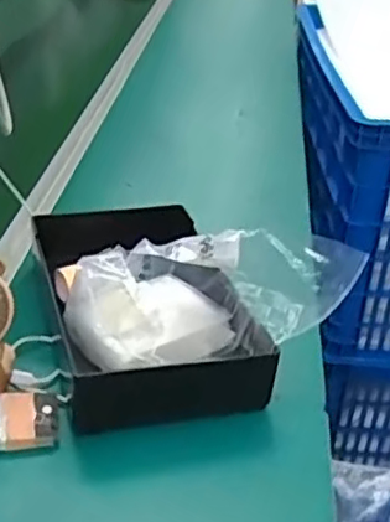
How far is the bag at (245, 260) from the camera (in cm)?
60.6
